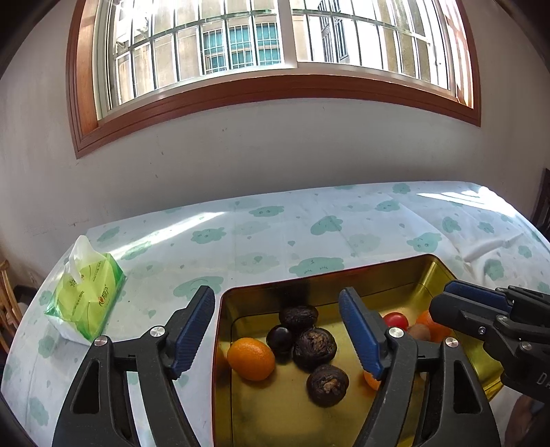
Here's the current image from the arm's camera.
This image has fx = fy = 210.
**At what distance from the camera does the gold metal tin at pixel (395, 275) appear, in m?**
0.202 meters

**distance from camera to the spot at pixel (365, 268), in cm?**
19.3 centimeters

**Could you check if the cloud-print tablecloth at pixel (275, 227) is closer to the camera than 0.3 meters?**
no

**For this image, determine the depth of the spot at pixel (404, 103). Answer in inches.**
18.1 inches

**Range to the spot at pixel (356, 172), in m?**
0.579 meters

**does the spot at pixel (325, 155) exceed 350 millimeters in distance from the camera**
yes

